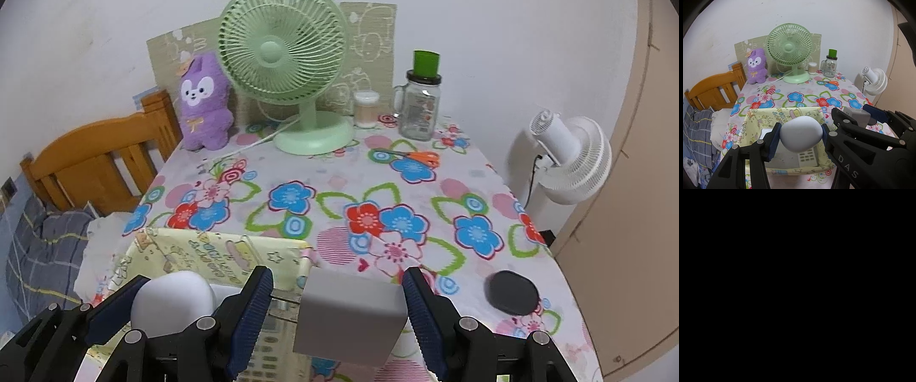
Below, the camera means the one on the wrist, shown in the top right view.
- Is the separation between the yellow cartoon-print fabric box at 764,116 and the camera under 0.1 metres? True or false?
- false
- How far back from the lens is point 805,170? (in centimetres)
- ~11.7 centimetres
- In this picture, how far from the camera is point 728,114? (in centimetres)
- ~39.6 centimetres
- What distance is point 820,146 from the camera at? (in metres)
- ~0.187 metres
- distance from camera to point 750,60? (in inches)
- ~17.4 inches
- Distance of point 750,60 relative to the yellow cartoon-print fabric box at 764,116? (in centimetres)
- ~41.1 centimetres
